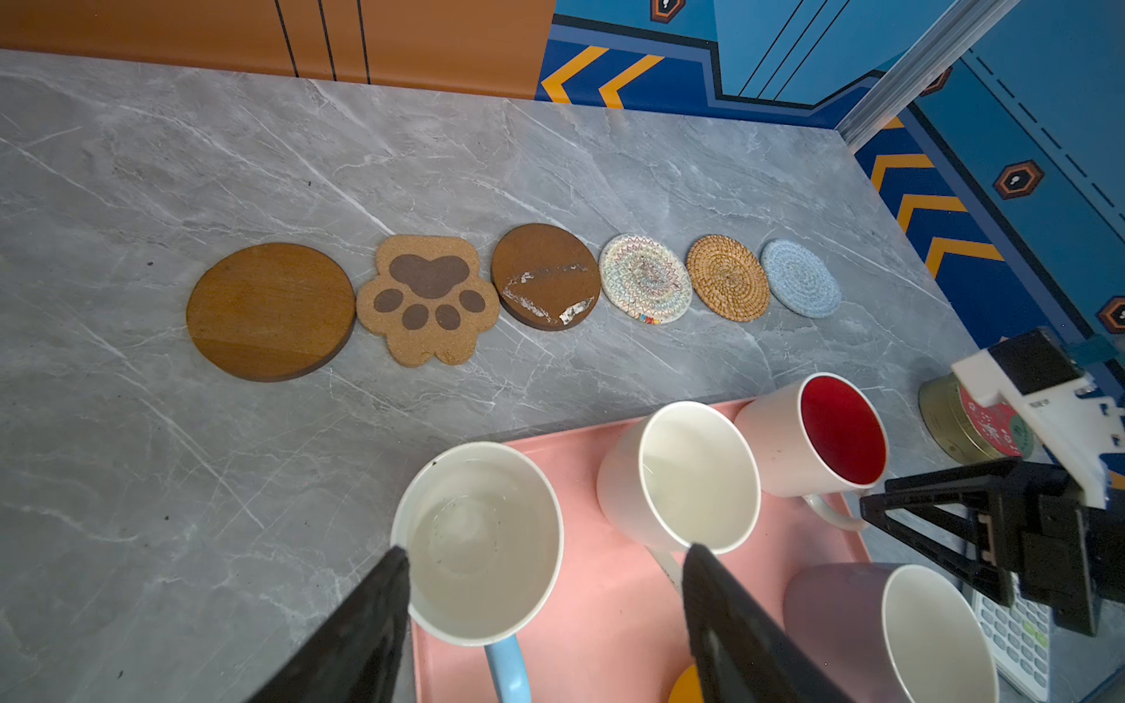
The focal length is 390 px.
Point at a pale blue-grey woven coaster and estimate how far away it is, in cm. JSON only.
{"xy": [803, 284], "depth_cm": 48.2}
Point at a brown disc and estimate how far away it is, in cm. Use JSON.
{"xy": [271, 306], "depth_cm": 30.2}
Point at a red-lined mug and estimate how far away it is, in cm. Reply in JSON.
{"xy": [814, 406], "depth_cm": 34.4}
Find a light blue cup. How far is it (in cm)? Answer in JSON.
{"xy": [478, 516], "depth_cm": 28.5}
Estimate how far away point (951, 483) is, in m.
0.258
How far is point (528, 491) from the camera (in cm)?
22.5
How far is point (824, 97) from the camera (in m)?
0.649
